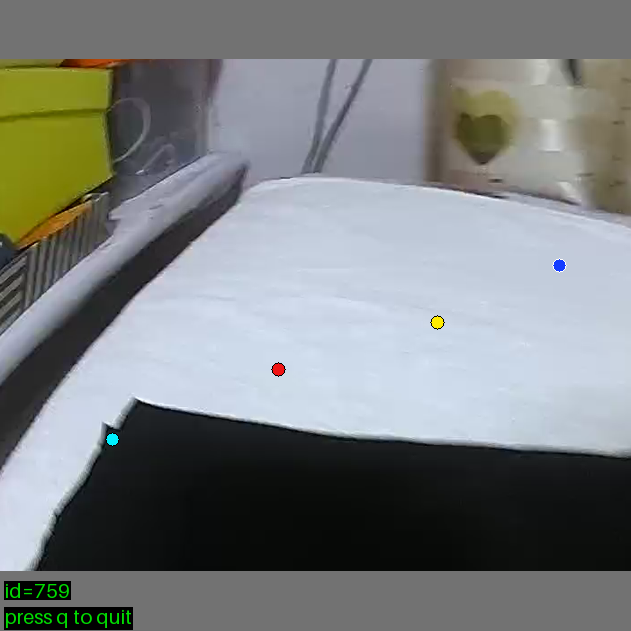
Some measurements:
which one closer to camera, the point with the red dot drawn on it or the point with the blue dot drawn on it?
point with the red dot drawn on it

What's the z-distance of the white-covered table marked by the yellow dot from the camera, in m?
0.268

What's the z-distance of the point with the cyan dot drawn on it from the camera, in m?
0.195

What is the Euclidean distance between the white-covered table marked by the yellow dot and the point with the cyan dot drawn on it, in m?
0.159

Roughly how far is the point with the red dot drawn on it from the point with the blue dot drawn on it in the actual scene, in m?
0.200

